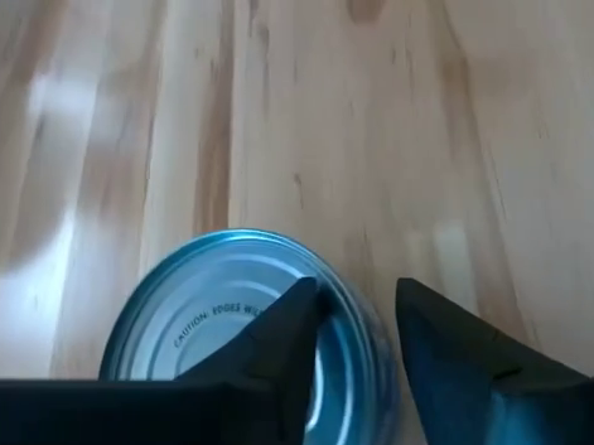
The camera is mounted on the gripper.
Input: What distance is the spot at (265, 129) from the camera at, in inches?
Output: Around 6.3 in.
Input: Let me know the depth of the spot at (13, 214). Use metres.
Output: It's about 0.208 m away.
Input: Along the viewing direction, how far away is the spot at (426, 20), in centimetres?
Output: Approximately 14.3 cm.
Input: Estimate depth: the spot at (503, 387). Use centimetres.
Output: Approximately 5.4 cm.
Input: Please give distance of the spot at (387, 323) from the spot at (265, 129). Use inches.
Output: ~3.4 in
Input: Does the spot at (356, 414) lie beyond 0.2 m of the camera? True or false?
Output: false
